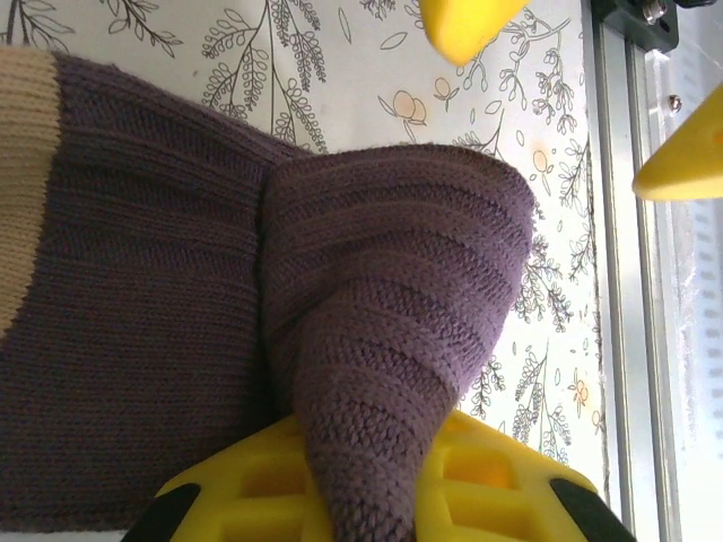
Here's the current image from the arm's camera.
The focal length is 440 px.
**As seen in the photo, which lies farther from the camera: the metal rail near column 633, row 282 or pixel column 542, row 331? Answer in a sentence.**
Measured from the camera, the farther of the metal rail near column 633, row 282 and pixel column 542, row 331 is the metal rail near column 633, row 282.

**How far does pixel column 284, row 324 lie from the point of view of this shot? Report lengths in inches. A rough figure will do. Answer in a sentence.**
Looking through the camera, pixel column 284, row 324 is about 3 inches away.

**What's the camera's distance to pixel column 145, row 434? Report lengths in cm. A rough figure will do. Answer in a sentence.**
The camera sees pixel column 145, row 434 at a depth of 8 centimetres.

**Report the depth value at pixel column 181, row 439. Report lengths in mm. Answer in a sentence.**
Pixel column 181, row 439 is at a depth of 79 millimetres.

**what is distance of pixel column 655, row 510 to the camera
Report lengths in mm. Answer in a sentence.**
The z-distance from the camera to pixel column 655, row 510 is 198 millimetres.

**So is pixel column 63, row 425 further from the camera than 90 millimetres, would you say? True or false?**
false

